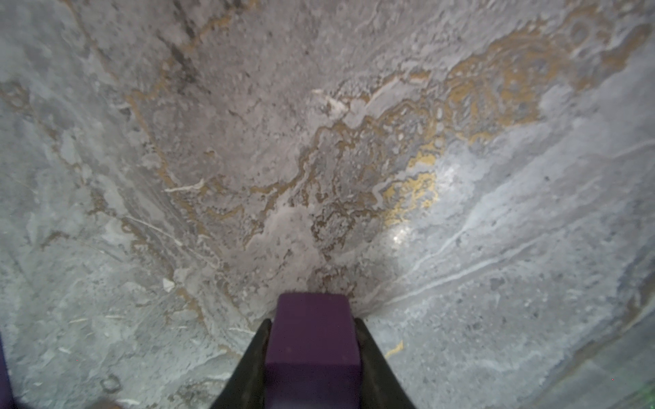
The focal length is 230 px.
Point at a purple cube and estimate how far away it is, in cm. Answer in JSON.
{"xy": [312, 375], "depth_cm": 7.0}
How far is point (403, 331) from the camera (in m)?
0.099
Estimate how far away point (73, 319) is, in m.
0.114
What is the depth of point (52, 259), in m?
0.105
